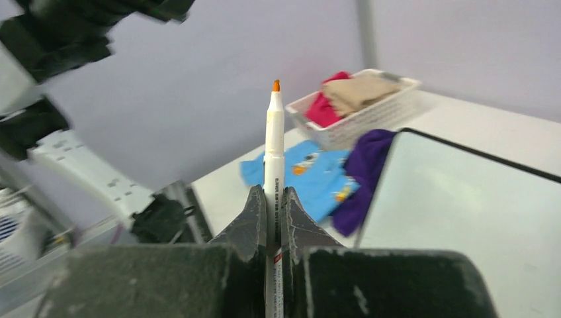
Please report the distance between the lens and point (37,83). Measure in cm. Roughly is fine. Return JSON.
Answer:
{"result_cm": 31}
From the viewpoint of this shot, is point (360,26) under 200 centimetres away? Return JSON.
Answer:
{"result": true}
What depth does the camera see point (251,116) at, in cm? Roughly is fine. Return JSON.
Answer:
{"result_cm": 86}
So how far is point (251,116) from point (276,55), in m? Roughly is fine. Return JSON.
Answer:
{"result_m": 0.19}
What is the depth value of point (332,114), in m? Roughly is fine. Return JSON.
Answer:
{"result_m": 0.73}
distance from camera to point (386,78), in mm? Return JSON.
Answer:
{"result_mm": 808}
